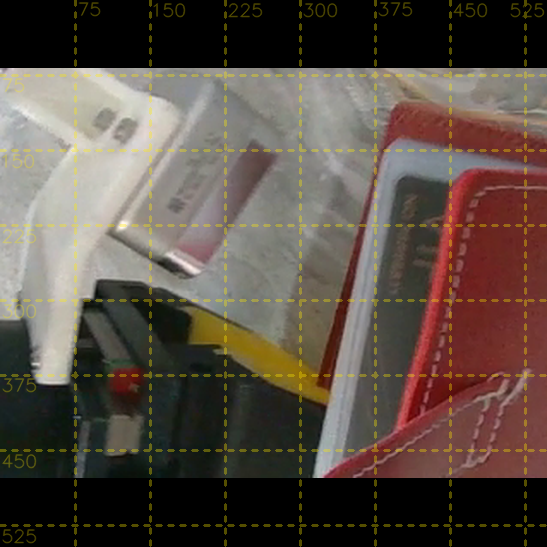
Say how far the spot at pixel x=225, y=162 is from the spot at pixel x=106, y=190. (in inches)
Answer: 1.1
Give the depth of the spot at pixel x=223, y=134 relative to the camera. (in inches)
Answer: 6.1
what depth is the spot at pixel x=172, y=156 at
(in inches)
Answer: 5.9
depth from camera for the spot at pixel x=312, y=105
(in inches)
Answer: 8.9
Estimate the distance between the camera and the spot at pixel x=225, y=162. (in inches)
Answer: 6.1
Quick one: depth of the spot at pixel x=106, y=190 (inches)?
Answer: 5.7
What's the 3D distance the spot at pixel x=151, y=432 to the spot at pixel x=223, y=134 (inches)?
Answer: 2.7
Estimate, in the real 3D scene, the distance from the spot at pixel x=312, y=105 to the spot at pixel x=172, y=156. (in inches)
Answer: 3.5
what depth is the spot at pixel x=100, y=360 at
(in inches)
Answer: 6.2
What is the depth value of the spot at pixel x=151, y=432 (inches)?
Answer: 5.9
